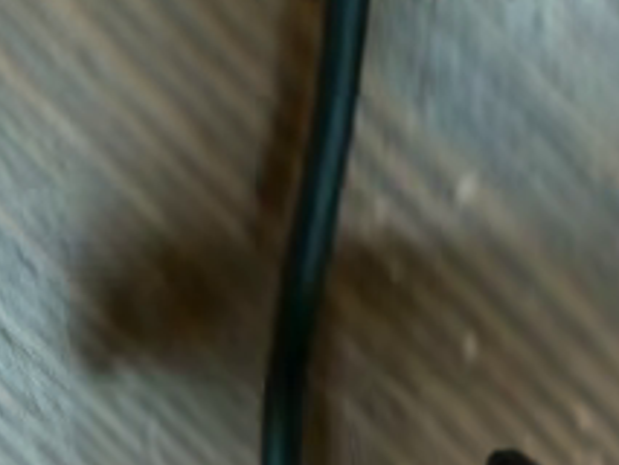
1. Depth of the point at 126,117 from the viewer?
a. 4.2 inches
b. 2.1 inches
a
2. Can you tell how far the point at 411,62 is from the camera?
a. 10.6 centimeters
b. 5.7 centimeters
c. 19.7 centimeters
a
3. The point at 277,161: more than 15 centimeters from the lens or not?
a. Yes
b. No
b
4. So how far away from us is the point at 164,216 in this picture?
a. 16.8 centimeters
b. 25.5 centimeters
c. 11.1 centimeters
c
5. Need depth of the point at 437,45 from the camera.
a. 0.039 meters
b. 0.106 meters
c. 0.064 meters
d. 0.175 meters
b
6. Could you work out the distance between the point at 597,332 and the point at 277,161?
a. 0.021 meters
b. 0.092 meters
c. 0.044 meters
c
